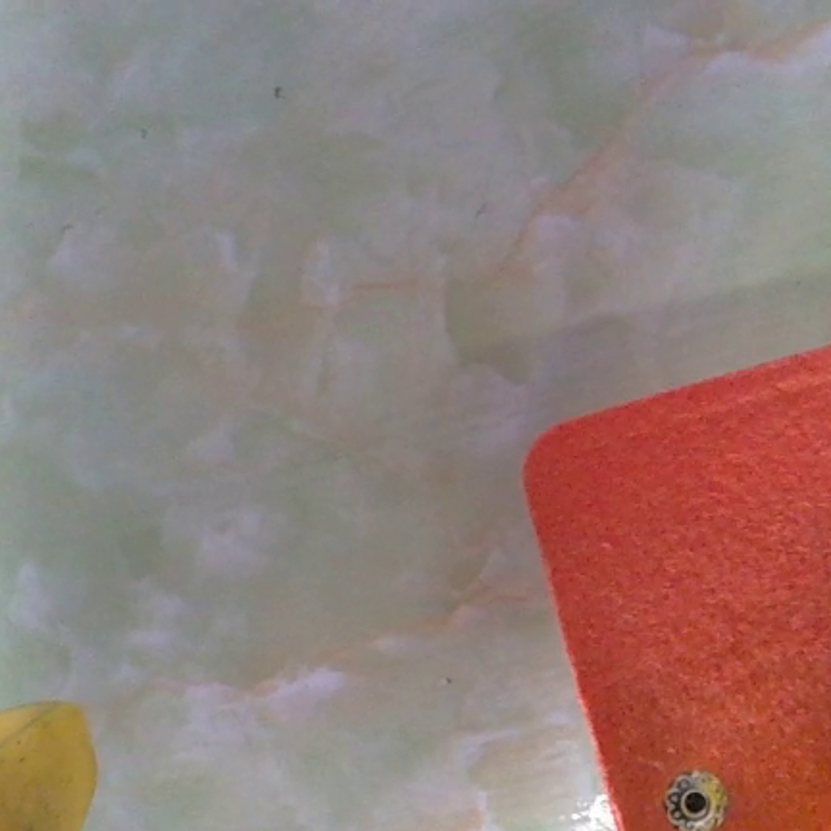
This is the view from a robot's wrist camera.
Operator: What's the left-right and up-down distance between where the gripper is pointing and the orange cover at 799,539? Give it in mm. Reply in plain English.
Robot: Jog 42 mm to the right and 18 mm up.
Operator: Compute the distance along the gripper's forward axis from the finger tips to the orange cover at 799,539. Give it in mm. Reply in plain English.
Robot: Close to 10 mm.
